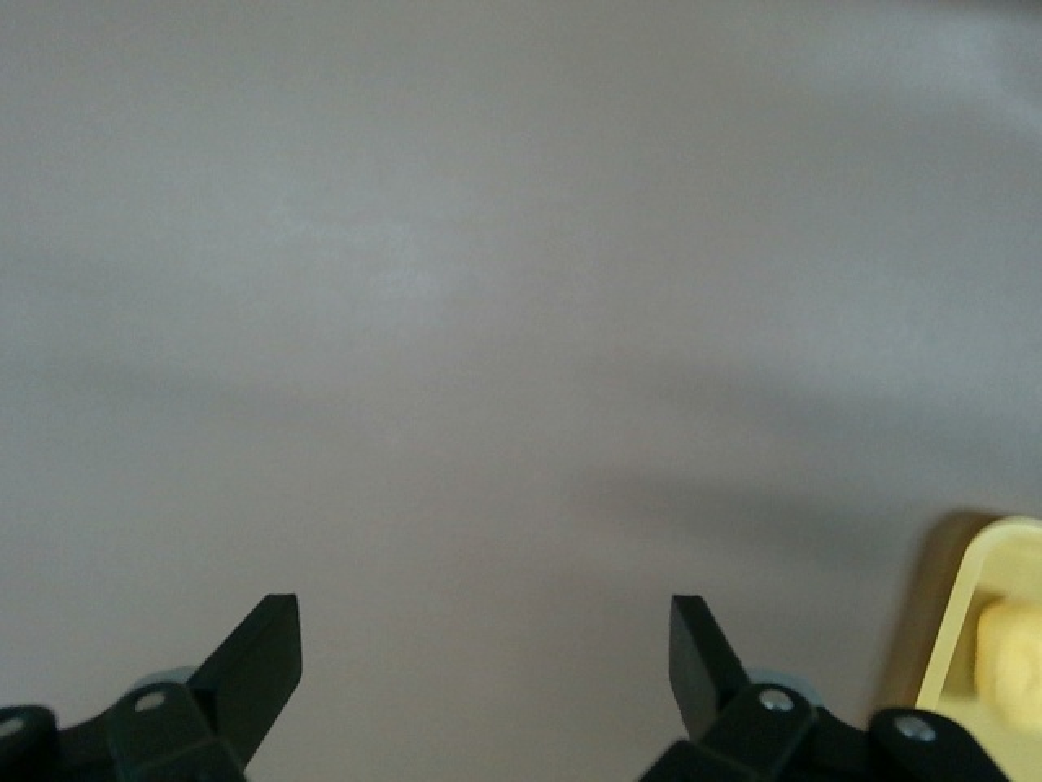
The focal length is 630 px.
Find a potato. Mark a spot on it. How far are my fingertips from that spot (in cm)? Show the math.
Where the fingertips would meet: pixel (486, 636), depth ≈ 16.4 cm
Potato: pixel (1016, 650), depth ≈ 44.8 cm
Forward = object depth − fingertip depth = 44.8 − 16.4 = 28.4 cm
Right of the fingertips ≈ 36.1 cm
Down from the fingertips ≈ 11.8 cm
Distance = √(forward² + right² + down²) = √(28.4² + 36.1² + 11.8²) = 47.4 cm
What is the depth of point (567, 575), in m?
0.50
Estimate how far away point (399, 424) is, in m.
0.49
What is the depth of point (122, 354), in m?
0.50
